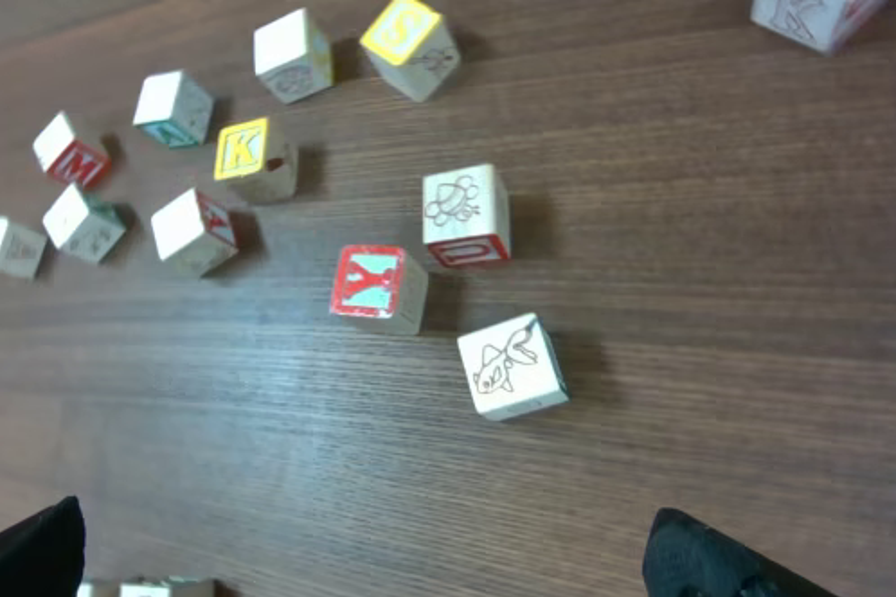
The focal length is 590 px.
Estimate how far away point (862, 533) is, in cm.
17.8
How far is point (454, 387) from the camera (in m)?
0.25
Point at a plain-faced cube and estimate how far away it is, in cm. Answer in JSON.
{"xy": [177, 105], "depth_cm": 32.7}
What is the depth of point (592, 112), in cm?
25.0
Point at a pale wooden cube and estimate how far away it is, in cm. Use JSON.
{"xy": [465, 195], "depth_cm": 23.1}
